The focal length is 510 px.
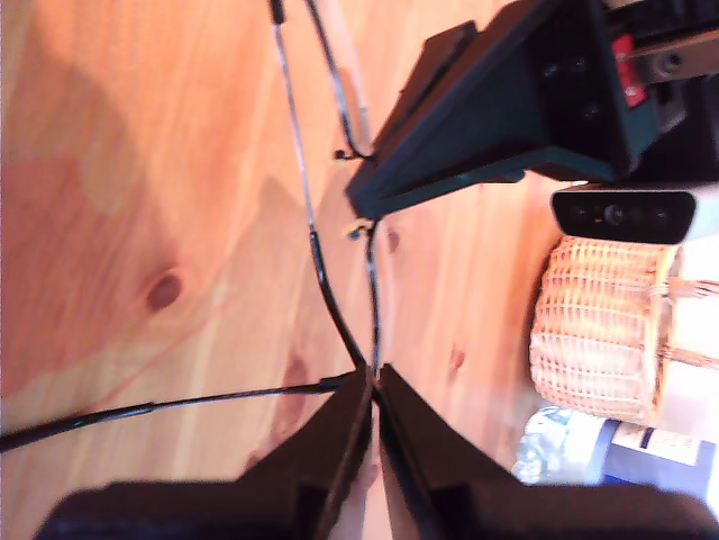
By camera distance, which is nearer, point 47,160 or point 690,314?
point 47,160

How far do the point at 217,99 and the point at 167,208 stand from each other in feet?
0.165

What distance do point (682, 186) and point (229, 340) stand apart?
0.199 metres

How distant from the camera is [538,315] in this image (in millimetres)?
532

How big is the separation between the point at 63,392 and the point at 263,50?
159mm

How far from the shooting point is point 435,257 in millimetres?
371

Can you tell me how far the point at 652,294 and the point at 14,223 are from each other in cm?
48.7

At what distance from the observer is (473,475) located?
80 mm

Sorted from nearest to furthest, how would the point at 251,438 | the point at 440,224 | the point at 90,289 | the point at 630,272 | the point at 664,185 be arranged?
1. the point at 90,289
2. the point at 664,185
3. the point at 251,438
4. the point at 440,224
5. the point at 630,272

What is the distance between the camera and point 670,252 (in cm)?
49.2

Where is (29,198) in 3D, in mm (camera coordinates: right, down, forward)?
(-105, -23, 159)

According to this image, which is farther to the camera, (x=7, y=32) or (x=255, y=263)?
(x=255, y=263)

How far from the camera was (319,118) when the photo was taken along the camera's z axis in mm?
259

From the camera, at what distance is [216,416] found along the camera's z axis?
8.94 inches

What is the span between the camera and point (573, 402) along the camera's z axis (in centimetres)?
53.3

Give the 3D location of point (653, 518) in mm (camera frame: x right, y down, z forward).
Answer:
(29, 25, 52)

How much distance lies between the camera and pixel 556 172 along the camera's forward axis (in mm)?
166

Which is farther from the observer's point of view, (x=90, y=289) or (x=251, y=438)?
(x=251, y=438)

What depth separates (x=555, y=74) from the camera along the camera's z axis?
0.155 meters

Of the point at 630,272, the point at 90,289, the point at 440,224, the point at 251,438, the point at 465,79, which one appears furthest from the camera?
the point at 630,272

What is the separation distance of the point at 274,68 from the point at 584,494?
222 millimetres

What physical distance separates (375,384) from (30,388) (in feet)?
0.400

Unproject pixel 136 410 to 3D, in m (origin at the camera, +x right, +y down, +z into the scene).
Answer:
(-0.089, 0.053, 0.196)
